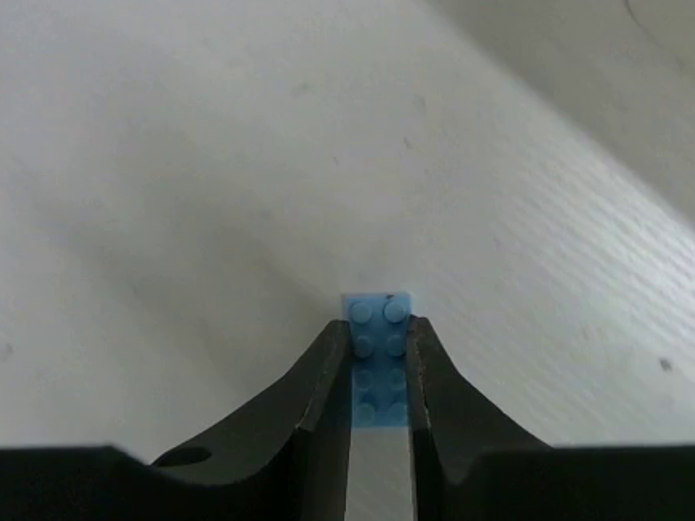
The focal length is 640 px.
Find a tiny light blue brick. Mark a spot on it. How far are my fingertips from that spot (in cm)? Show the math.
Where the fingertips would meet: at (381, 333), depth ≈ 14.9 cm
Tiny light blue brick: at (377, 318), depth ≈ 14.7 cm
Forward = object depth - fingertip depth = 14.7 - 14.9 = -0.2 cm
Right of the fingertips ≈ -0.1 cm
Down from the fingertips ≈ -0.4 cm
Straight-line distance = √(forward² + right² + down²) = √((-0.2)² + (-0.1)² + (-0.4)²) = 0.5 cm
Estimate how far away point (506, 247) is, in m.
0.151
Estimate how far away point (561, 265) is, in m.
0.150
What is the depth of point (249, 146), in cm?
15.4
